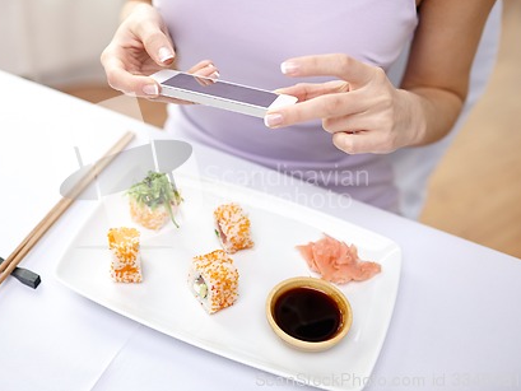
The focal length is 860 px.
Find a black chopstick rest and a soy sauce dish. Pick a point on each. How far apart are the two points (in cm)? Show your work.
Black chopstick rest: at (15, 273), depth ≈ 73.0 cm
Soy sauce dish: at (308, 313), depth ≈ 71.3 cm
Gap across the image ≈ 24.9 cm
Depth gap = 73.0 - 71.3 = 1.7 cm
Distance = sqrt(gap across the image^2 + depth gap^2) = sqrt(24.9^2 + 1.7^2) = 25.0 cm
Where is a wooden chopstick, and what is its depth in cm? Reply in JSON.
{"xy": [50, 219], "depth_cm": 77.3}
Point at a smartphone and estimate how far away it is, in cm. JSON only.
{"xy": [219, 93], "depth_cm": 68.8}
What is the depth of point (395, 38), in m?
0.794
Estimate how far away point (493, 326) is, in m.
0.713
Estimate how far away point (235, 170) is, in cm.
83.2
